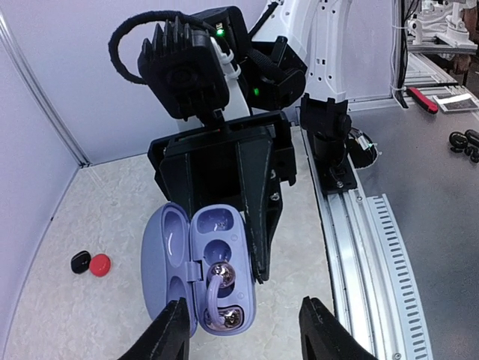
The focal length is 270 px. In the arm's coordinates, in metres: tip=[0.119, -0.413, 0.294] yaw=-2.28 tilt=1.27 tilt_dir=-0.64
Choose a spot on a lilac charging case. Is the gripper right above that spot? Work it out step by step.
Lilac charging case: pixel (180, 250)
Spot straight below the gripper: (251, 320)
Offset right in the picture ≈ -0.028 m
Offset up in the picture ≈ 0.030 m
Picture right, in the arm's axes = (cos(yaw), sin(yaw)) = (cos(-2.28), sin(-2.28)) = (-0.651, -0.759)
Picture up, in the arm's axes = (-sin(yaw), cos(yaw)) = (0.759, -0.651)
Move = offset right × picture right + offset up × picture up = -0.028 × (-0.651, -0.759) + 0.030 × (0.759, -0.651) = (0.041, 0.002) m
New position = tip + move = (0.119, -0.413) + (0.041, 0.002) = (0.160, -0.411) m
Length of the move = √(0.041² + 0.002²) = 0.041 m
Lined up (within 0.02 m)? 0.041 ≥ 0.02, so no
